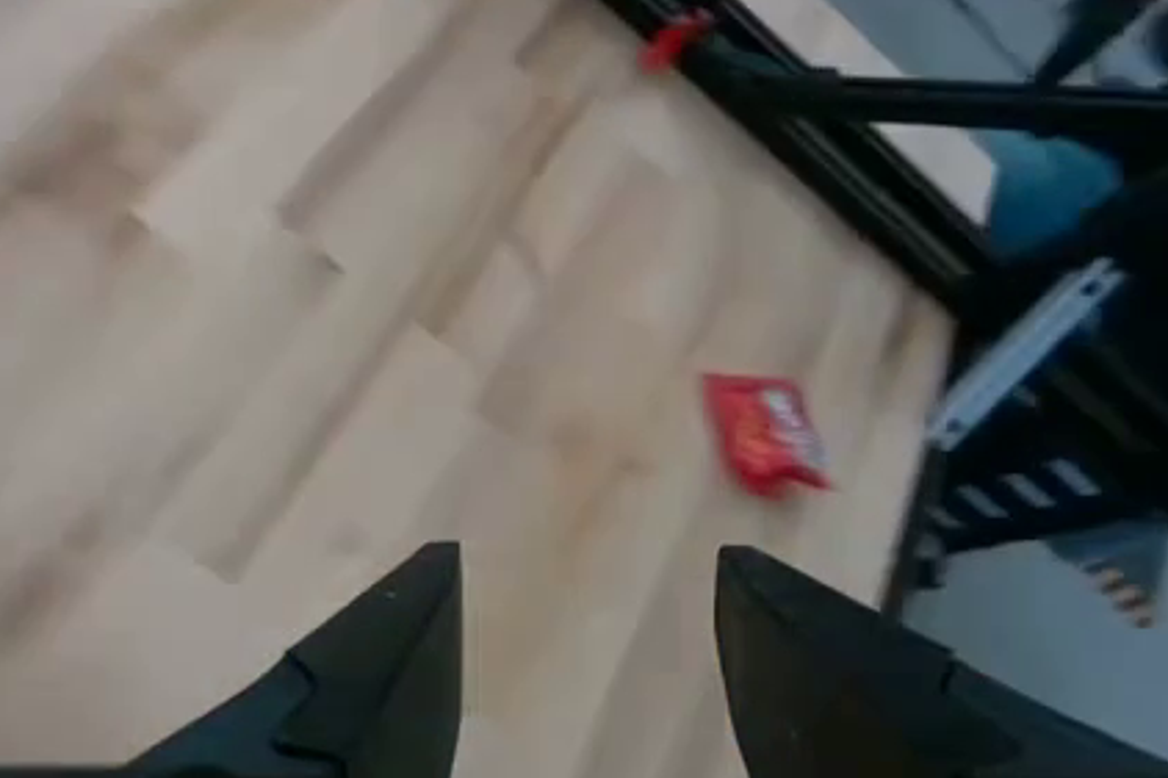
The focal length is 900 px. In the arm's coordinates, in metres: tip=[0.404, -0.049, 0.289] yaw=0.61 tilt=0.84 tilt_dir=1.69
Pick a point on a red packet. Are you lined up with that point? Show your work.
Red packet: pixel (770, 447)
Spot straight below the gripper: (196, 715)
Offset right in the image ≈ 0.295 m
Offset up in the image ≈ 0.152 m
Image right, in the arm's axes = (cos(yaw), sin(yaw)) = (cos(0.61), sin(0.61)) = (0.820, 0.573)
Image up, in the arm's axes = (-sin(yaw), cos(yaw)) = (-0.573, 0.820)
Move = offset right * image right + offset up * image up = 0.295 * (0.820, 0.573) + 0.152 * (-0.573, 0.820) = (0.155, 0.294) m
Goal = tip + move = (0.404, -0.049) + (0.155, 0.294) = (0.559, 0.245) m
Length of the move = sqrt(0.155^2 + 0.294^2) = 0.332 m
Lined up (within 0.02 m)? 0.332 >= 0.02, so no
